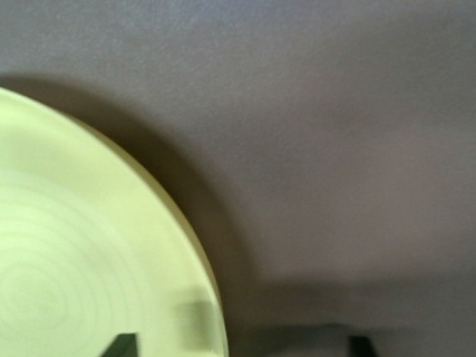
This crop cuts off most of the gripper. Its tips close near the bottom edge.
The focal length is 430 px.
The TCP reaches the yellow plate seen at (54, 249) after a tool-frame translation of 7.3 cm to the left, 3.9 cm up and 0.5 cm forward.
